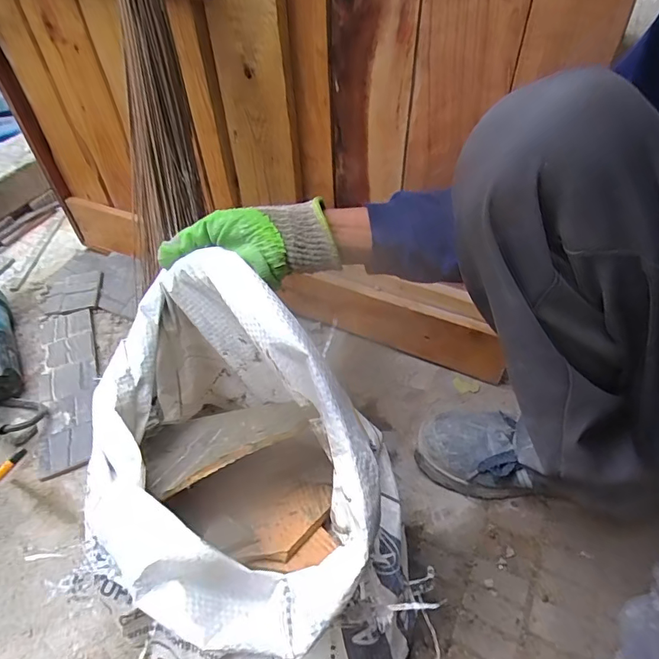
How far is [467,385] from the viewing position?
64.0 centimetres

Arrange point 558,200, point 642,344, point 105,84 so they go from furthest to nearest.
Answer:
point 105,84
point 642,344
point 558,200

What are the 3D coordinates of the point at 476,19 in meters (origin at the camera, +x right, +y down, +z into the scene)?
(0.134, -0.283, 0.406)

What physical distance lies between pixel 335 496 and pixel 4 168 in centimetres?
97.3

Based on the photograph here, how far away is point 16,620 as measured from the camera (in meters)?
0.459

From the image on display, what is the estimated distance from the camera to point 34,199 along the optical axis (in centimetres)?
95.9

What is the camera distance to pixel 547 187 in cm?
23.5

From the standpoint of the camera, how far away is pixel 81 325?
735mm

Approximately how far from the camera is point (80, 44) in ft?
1.979

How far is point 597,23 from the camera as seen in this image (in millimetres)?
365

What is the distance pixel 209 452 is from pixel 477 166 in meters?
0.303

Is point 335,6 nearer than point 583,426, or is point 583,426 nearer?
point 583,426

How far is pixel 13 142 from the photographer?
99.4 centimetres

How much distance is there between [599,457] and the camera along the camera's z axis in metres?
0.366

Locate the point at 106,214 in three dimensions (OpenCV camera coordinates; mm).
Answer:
(-390, -201, 795)

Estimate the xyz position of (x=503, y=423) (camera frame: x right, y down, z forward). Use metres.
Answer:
(0.205, 0.111, 0.526)

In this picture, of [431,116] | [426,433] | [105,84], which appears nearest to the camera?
[431,116]

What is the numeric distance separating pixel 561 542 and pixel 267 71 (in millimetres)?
615

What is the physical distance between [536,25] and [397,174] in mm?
199

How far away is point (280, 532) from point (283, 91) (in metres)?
0.464

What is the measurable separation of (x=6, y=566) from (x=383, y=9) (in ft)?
2.288

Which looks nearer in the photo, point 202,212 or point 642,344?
point 642,344

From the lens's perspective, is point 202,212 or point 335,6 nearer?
point 335,6
